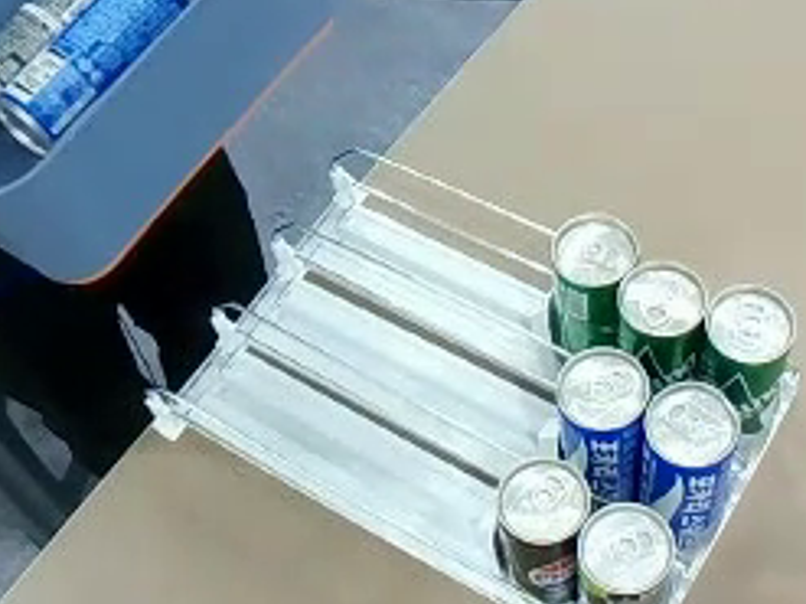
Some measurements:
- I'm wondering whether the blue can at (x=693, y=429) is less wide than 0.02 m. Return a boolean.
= False
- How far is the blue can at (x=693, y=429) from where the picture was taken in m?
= 0.618
